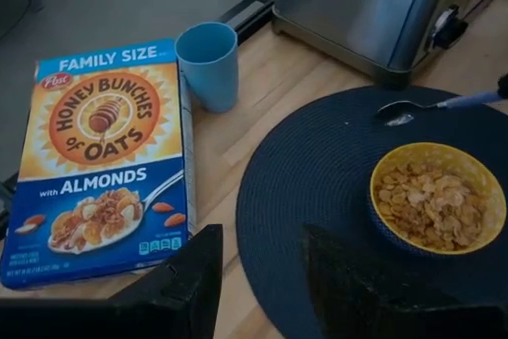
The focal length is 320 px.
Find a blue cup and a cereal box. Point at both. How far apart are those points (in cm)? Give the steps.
Blue cup: pixel (208, 41), depth: about 42.9 cm
Cereal box: pixel (101, 218), depth: about 35.2 cm
Offset in the image plane: about 25.2 cm
Depth offset = 42.9 - 35.2 = 7.7 cm
Distance = sqrt(offset in the image plane^2 + depth offset^2) = sqrt(25.2^2 + 7.7^2) = 26.4 cm
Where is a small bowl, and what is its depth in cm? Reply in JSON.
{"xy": [457, 163], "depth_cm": 33.4}
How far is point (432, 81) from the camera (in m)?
0.45
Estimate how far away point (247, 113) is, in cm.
46.8
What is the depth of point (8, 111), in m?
1.78
